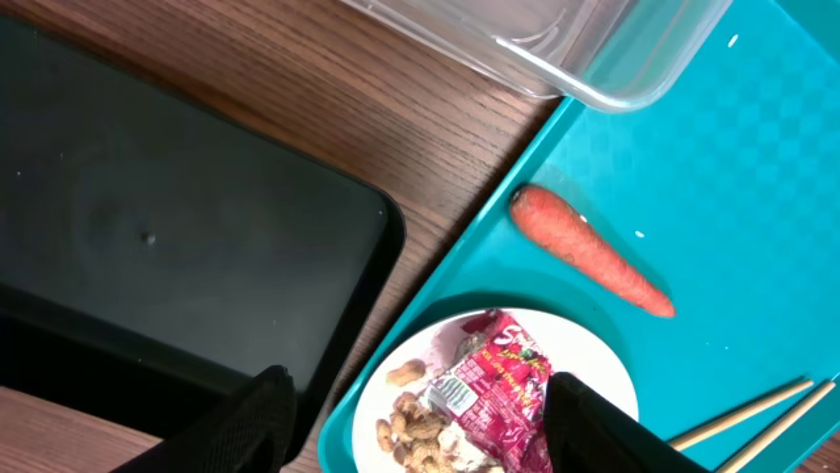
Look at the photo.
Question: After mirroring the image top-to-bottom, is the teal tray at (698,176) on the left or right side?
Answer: right

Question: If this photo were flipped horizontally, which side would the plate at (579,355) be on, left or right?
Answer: left

